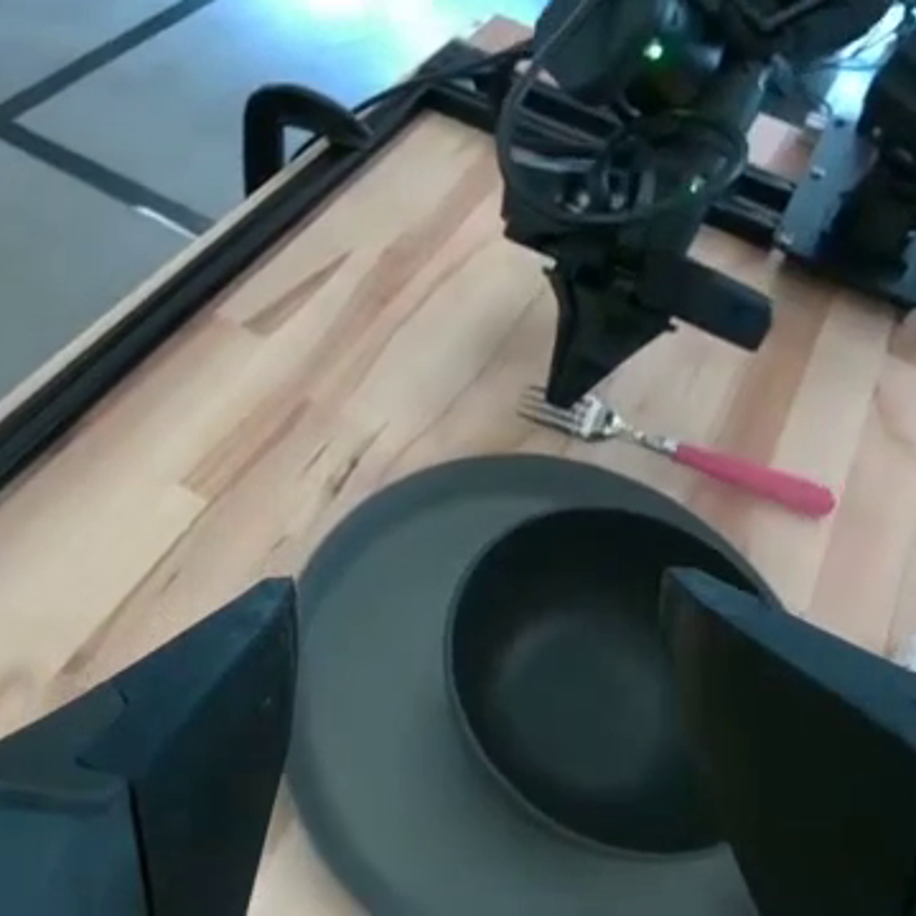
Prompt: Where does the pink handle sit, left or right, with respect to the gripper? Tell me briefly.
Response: The answer is right.

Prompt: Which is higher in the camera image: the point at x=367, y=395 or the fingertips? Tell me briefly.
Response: In the camera image, the point at x=367, y=395 appears higher than the fingertips.

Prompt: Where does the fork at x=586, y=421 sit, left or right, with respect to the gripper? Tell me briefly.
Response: The answer is right.

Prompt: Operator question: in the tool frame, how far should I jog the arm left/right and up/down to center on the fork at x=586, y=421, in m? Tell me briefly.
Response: Move 0.10 meters to the right and 0.09 meters down.

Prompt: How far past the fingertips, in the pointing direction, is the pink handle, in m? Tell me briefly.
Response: 0.36 meters along the approach axis.

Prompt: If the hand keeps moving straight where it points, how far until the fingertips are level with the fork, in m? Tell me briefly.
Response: About 0.39 meters, forward only.

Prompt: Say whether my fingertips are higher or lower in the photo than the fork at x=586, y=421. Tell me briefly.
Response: In the photo, the fingertips appear lower than the fork at x=586, y=421.

